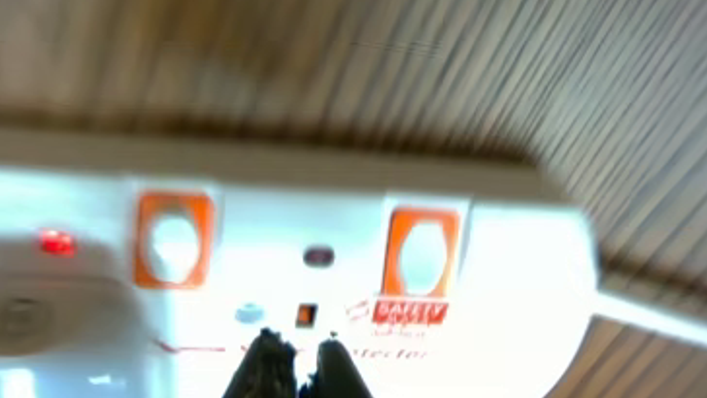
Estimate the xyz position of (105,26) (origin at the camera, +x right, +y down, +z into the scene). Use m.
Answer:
(-0.052, -0.036, 0.127)

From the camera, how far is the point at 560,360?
0.575 feet

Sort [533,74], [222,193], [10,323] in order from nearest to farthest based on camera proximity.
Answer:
[10,323] → [222,193] → [533,74]

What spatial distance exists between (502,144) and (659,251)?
0.069 meters

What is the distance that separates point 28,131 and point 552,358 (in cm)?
14.3

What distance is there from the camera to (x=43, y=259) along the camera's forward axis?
0.125m

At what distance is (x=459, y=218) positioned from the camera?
145 millimetres

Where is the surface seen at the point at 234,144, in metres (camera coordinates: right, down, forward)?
(-0.028, -0.013, 0.147)

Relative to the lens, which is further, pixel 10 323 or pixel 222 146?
pixel 222 146

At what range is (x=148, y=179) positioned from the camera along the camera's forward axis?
0.128 metres

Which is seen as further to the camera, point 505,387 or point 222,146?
point 505,387

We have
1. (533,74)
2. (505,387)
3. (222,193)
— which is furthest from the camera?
(505,387)

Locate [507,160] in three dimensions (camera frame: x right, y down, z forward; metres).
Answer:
(0.040, -0.010, 0.165)

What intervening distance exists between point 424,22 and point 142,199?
0.072 metres

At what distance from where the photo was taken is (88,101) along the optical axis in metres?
0.136

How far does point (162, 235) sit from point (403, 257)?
54 millimetres

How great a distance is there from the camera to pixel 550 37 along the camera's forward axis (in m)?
0.147

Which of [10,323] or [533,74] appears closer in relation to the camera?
[10,323]

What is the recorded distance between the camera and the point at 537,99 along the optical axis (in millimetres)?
156

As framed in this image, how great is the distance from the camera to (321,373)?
8.1cm

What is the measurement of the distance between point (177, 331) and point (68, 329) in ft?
0.119

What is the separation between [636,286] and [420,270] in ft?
0.297

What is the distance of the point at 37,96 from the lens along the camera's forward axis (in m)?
0.134
